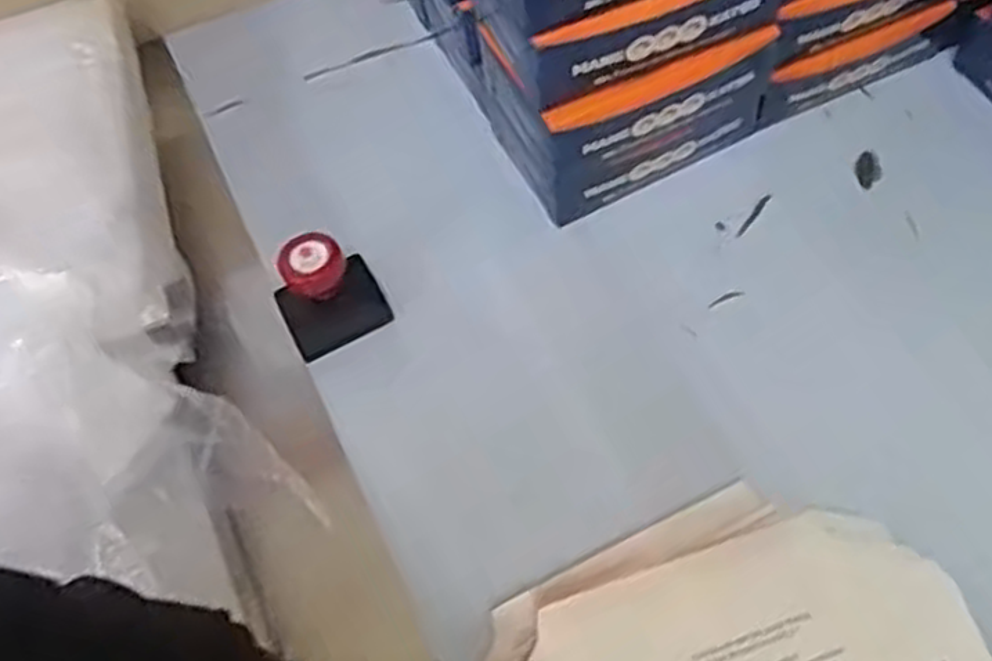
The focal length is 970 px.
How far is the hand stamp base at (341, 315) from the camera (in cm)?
66.3
